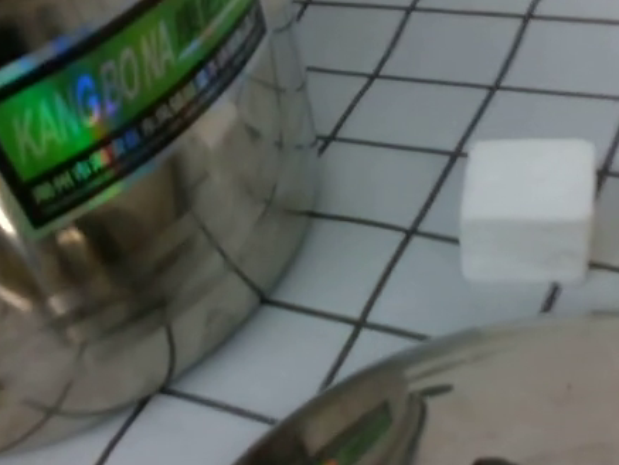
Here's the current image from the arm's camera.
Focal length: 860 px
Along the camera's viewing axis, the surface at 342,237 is 29.5 cm out.
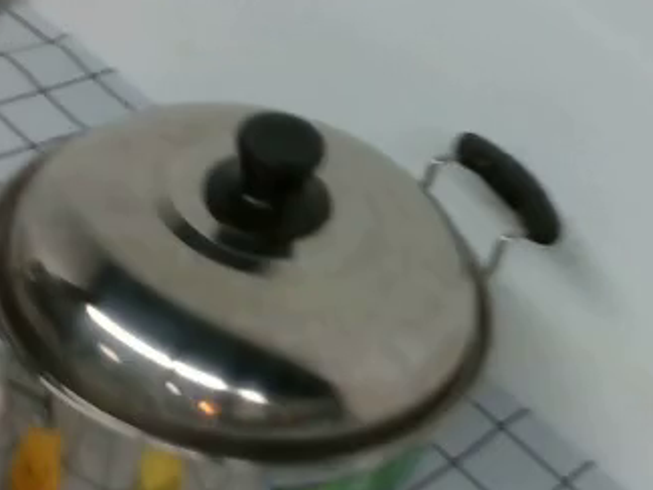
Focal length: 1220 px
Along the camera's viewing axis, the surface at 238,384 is 45.8 cm out.
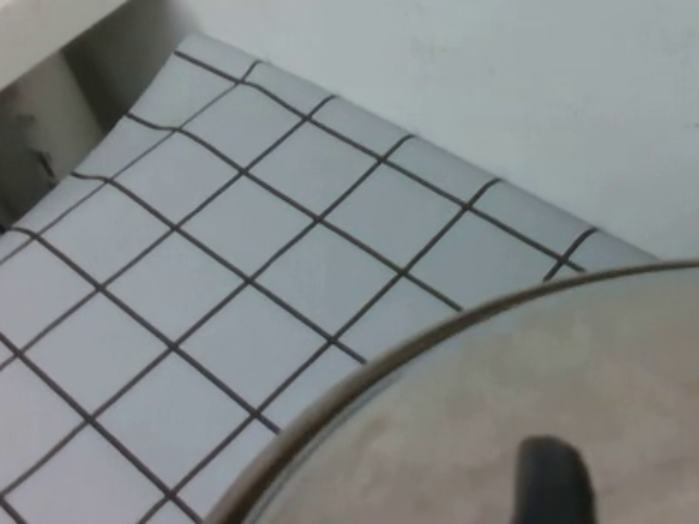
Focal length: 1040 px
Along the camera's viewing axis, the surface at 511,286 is 40.8 cm out.
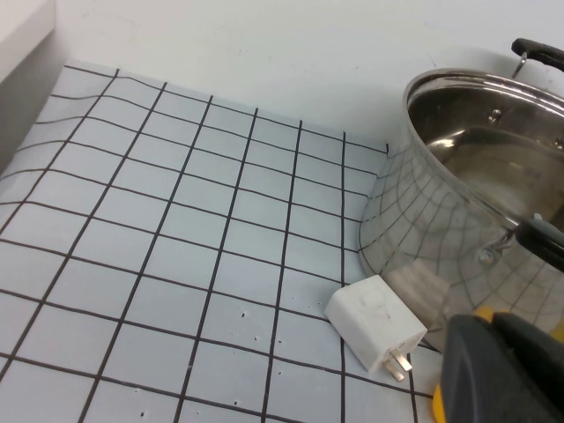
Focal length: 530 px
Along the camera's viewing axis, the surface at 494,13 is 49.4 cm out.
